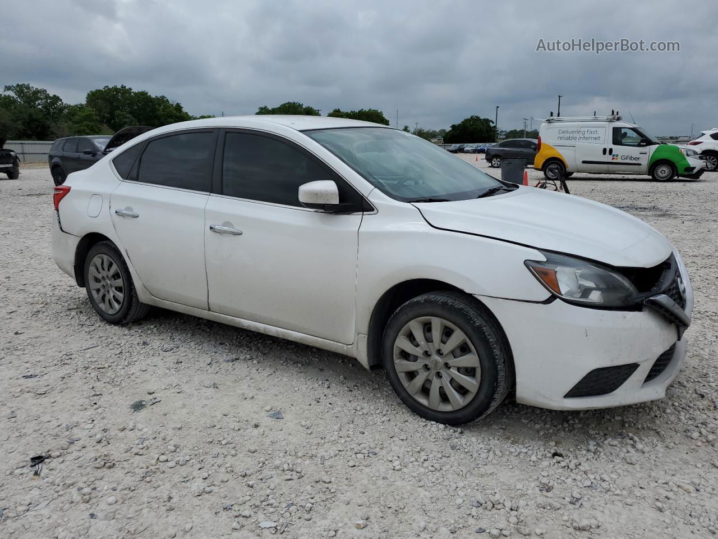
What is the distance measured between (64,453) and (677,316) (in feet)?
9.99

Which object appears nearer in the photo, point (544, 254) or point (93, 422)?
point (544, 254)

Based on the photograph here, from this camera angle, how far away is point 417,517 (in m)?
2.47

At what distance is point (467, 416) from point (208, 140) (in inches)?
98.9

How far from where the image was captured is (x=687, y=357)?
3.96 metres

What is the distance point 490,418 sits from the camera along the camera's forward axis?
3.26m

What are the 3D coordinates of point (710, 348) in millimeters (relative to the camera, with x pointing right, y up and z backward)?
(2434, -546, -4109)

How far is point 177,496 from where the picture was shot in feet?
8.57

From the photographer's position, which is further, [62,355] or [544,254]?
[62,355]

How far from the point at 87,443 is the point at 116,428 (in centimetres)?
18

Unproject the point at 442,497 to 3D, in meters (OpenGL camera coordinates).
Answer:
(0.37, -1.00, -2.60)

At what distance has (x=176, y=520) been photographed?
2459mm

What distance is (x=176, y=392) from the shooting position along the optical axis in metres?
3.62

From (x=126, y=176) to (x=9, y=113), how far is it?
81956mm

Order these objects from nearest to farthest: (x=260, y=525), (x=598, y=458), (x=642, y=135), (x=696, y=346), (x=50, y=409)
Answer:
(x=260, y=525) → (x=598, y=458) → (x=50, y=409) → (x=696, y=346) → (x=642, y=135)

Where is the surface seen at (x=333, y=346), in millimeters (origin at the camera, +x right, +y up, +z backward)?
(-149, -451, -3469)

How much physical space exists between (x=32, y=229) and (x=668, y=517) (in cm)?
1038

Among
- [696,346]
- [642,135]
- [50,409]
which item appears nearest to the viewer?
[50,409]

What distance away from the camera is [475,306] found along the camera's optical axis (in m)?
2.90

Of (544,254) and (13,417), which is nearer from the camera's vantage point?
(544,254)

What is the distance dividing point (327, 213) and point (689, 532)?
2.25m

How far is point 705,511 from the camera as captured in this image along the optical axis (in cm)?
244

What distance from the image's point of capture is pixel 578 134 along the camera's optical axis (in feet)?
61.4
